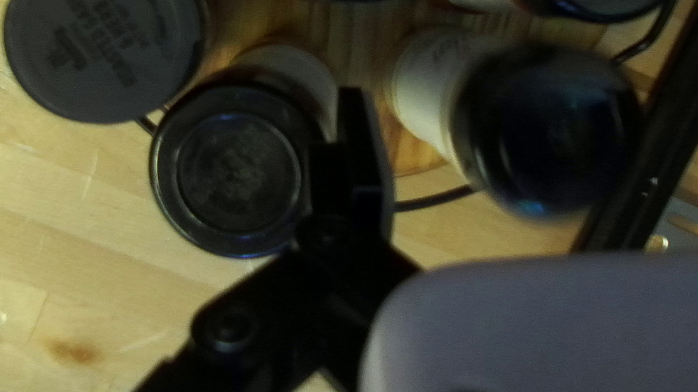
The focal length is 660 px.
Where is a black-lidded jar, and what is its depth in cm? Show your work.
Location: (104, 26)
Edges: (3, 31), (206, 31)
Apparent span = 206 - 3 = 203 px
Actual span: about 4.3 cm
Depth = focal length * actual span / apparent span = 660 * 4.3 / 203 = 14.0 cm
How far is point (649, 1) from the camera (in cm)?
15.5
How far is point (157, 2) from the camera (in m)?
0.14
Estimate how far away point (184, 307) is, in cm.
30.1
